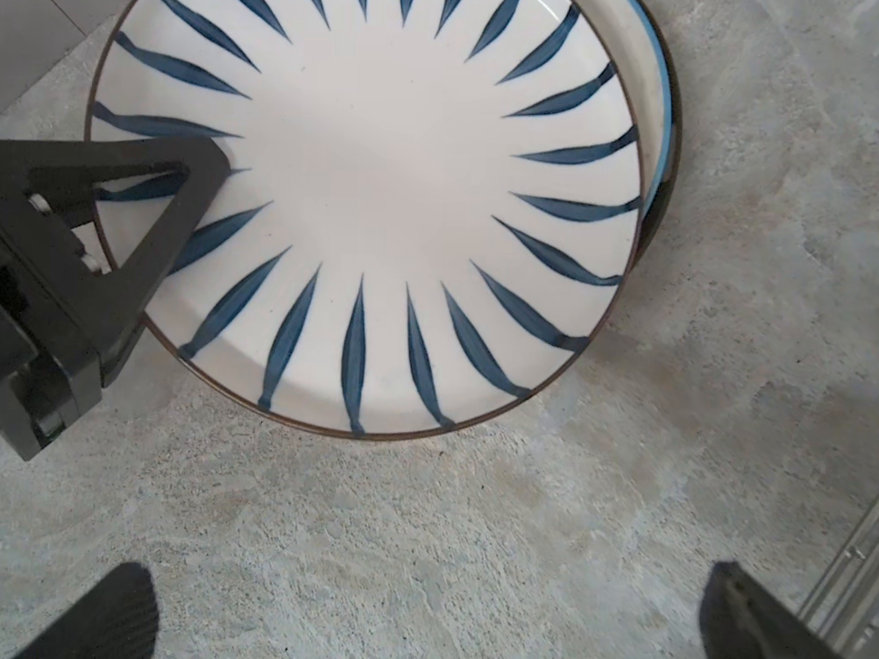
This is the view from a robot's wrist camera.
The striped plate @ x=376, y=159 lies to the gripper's left.
